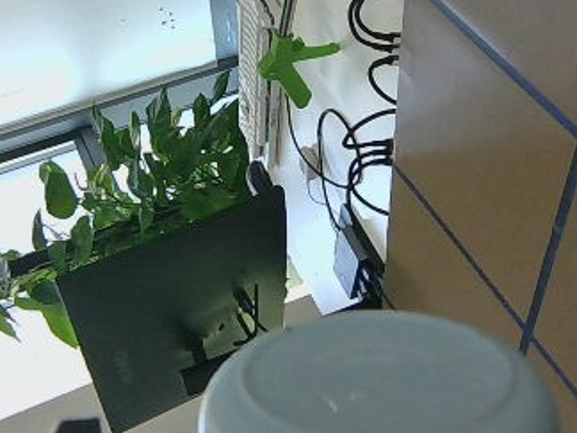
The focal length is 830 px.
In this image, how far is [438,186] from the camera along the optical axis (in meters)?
0.816

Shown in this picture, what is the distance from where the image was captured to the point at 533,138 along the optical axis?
633mm

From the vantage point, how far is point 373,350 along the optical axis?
0.141 meters

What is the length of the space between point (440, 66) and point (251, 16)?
0.677 m

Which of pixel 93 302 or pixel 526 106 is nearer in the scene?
pixel 526 106

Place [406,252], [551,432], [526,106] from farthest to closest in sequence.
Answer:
[406,252] → [526,106] → [551,432]

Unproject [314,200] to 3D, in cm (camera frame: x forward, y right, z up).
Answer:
(144.5, 4.5, 2.8)

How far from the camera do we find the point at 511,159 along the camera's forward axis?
67.5cm

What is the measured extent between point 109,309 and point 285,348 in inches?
39.66

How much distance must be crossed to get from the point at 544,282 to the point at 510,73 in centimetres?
18.4

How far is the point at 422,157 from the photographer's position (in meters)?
0.827

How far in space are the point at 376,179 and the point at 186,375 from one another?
43.9 cm

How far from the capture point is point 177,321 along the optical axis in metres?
1.213

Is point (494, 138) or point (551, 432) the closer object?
point (551, 432)

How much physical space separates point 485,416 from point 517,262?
62.8cm

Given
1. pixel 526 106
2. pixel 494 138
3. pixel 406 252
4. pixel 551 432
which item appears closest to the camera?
pixel 551 432

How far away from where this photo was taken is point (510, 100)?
2.114ft

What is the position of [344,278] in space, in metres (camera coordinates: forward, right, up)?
(1.365, 0.091, -0.100)

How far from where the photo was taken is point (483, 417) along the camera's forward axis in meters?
0.124

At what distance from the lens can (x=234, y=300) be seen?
4.087ft

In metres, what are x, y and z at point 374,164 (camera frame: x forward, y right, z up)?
(1.048, 0.109, 0.066)

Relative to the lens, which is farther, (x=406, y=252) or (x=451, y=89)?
(x=406, y=252)

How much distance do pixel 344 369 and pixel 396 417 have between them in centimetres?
1.4
